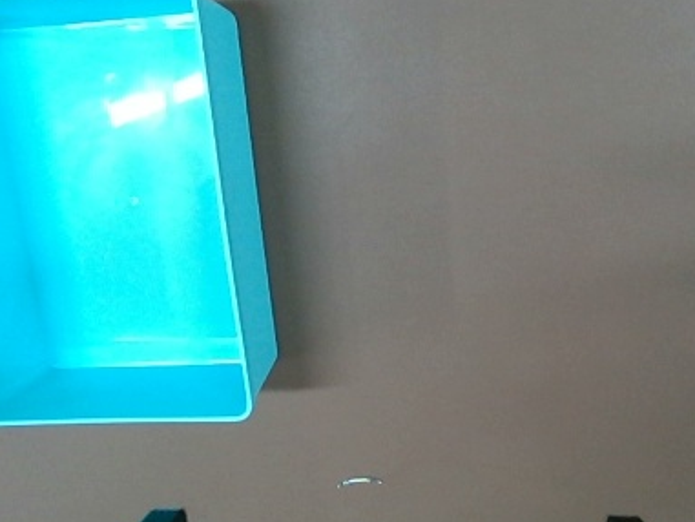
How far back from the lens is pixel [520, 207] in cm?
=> 57.4
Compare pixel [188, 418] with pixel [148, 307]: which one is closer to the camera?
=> pixel [188, 418]
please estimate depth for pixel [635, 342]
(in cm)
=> 57.9
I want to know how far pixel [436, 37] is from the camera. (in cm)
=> 55.9
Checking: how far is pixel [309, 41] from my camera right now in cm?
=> 58.0
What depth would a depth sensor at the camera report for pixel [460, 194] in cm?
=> 58.2
